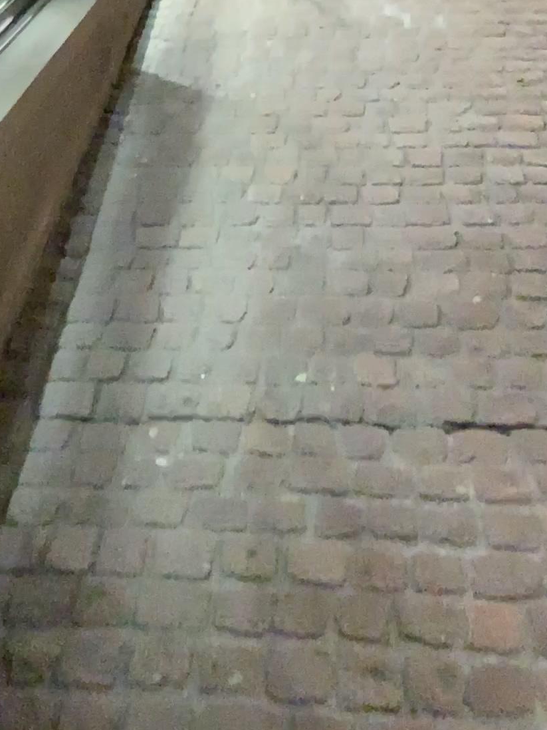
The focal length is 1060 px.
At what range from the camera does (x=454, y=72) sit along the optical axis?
3.33 meters

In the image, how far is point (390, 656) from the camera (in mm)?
1557

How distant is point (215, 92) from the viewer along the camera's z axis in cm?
326

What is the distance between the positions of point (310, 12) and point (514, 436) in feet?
7.66

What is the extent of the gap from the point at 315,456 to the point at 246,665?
18.9 inches

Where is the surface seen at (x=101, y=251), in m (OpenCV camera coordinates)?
(-0.41, -0.27, 2.53)

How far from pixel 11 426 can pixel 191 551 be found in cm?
50

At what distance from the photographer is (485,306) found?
7.53 feet

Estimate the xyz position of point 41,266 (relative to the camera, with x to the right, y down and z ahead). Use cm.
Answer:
(-55, -23, 250)

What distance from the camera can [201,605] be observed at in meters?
1.65

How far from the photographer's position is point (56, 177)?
270 centimetres

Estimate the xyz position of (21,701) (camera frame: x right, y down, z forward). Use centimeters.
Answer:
(-36, 48, 151)

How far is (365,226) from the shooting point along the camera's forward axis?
101 inches

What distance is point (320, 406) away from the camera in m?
2.04

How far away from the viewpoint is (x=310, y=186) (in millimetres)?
2746
